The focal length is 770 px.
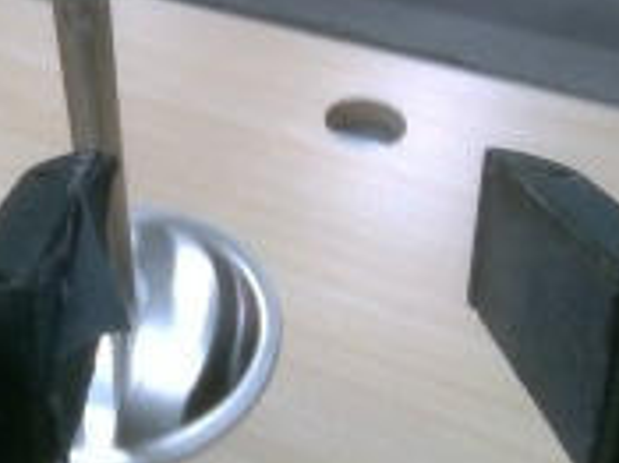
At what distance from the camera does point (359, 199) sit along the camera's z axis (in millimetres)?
426

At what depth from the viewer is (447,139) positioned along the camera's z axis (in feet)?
1.535

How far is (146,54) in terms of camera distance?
507 mm

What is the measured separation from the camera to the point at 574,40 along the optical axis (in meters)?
1.914

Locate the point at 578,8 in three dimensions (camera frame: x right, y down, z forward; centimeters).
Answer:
(68.9, -57.8, 202.2)

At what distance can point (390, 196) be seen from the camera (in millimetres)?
429

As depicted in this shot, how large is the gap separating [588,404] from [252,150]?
375 mm

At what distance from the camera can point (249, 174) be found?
1.416 feet

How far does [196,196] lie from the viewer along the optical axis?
41.6 centimetres

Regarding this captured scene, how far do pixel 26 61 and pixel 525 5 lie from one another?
1763 mm

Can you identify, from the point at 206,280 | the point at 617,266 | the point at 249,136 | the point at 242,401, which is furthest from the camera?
the point at 249,136

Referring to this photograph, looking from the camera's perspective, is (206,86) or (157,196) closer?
(157,196)

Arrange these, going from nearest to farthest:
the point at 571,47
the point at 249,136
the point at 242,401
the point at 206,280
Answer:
the point at 242,401, the point at 206,280, the point at 249,136, the point at 571,47

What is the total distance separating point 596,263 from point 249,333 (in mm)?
280

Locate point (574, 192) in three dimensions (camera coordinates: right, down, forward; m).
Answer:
(0.030, -0.005, 0.090)

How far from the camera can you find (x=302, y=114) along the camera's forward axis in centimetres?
47.3

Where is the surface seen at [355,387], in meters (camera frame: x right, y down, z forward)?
(0.019, 0.066, 0.344)

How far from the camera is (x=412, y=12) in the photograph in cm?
195.3

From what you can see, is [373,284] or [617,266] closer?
[617,266]

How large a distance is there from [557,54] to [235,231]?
1.650m

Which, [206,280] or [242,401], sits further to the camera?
[206,280]

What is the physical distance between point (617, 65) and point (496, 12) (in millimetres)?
322

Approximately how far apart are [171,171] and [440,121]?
16.9cm
